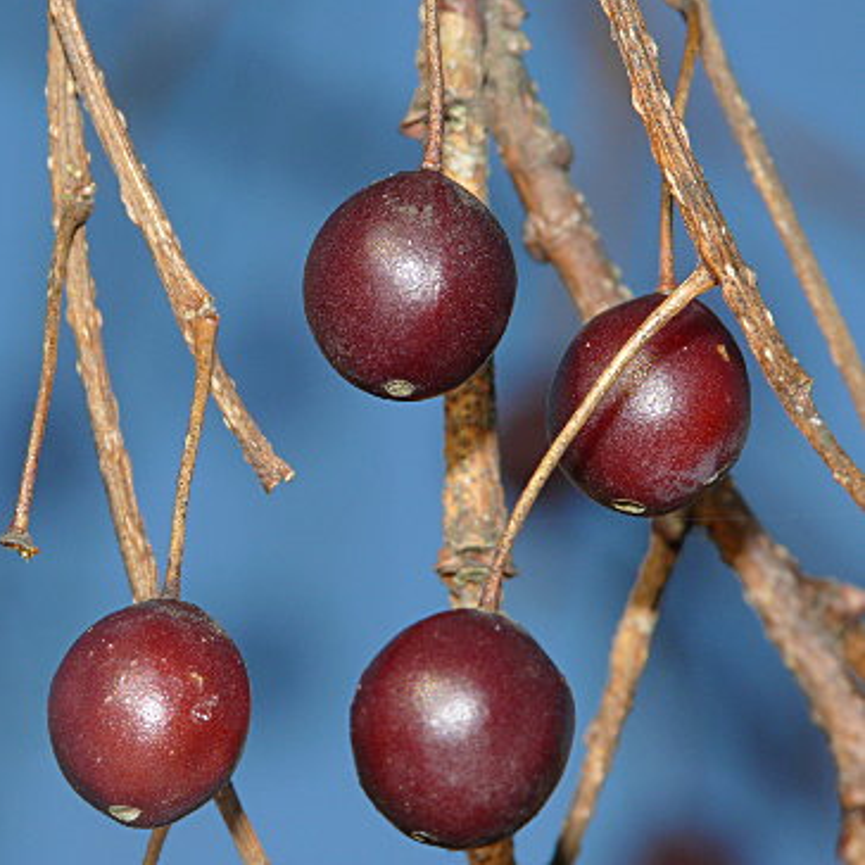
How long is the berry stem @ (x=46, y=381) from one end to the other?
The real-world length of the berry stem @ (x=46, y=381) comes to approximately 15 millimeters.
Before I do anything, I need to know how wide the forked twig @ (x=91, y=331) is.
Measured across, the forked twig @ (x=91, y=331) comes to 1 millimeter.
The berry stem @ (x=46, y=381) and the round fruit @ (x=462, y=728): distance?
A string stretched from the berry stem @ (x=46, y=381) to the round fruit @ (x=462, y=728) would measure 22 millimeters.
